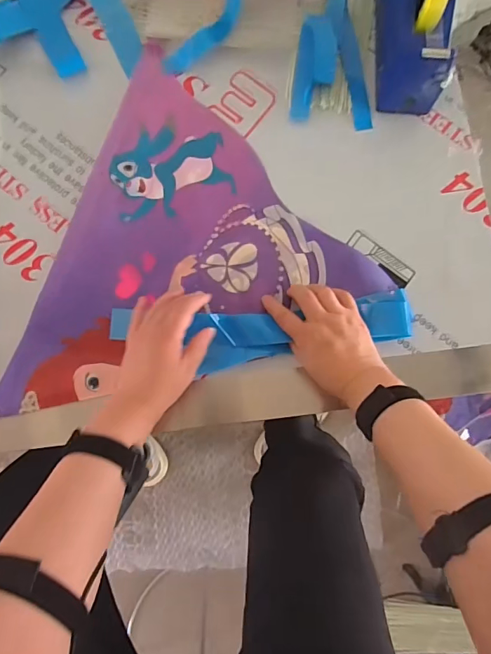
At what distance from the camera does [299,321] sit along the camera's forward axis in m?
0.511

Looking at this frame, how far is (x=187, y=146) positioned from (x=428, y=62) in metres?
0.302

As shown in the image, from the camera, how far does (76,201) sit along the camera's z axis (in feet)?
1.853

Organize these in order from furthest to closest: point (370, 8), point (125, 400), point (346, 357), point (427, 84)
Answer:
point (370, 8), point (427, 84), point (346, 357), point (125, 400)

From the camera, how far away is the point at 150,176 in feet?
1.892

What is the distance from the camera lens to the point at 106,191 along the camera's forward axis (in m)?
0.556

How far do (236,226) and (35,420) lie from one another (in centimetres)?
41.3

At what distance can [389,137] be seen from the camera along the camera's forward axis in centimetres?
61.3

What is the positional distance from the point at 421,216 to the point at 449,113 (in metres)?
0.146

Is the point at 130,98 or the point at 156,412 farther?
the point at 130,98

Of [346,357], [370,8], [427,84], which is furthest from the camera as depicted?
[370,8]

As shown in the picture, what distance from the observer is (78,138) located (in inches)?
22.81

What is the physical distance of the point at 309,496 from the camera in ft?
1.679

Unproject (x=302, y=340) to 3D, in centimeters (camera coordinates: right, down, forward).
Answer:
(6.3, 1.5, 50.8)

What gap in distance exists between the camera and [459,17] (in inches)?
41.51

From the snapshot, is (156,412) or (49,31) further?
(49,31)

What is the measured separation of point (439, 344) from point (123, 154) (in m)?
0.467

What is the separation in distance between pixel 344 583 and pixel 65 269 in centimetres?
47.7

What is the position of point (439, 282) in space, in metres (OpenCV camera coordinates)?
(0.242, -0.055, 0.582)

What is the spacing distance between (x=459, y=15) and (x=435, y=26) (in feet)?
2.182

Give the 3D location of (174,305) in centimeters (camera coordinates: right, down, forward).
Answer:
(-7.7, -2.2, 46.7)

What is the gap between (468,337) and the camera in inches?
22.31

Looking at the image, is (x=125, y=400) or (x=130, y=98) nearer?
(x=125, y=400)
